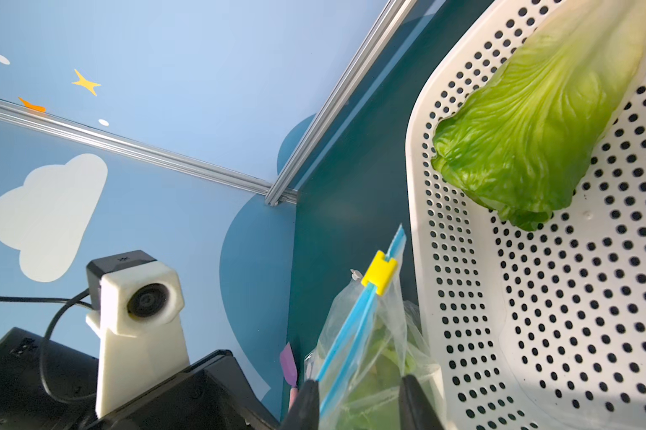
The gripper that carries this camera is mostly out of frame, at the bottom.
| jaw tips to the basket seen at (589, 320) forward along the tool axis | 11.2 centimetres |
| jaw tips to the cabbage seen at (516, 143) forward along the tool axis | 14.8 centimetres |
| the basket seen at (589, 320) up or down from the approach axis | Down |
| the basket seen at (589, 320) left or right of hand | Right |
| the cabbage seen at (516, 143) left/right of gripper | Right |
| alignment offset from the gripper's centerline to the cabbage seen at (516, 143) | Right 11.4 centimetres, then up 5.3 centimetres |
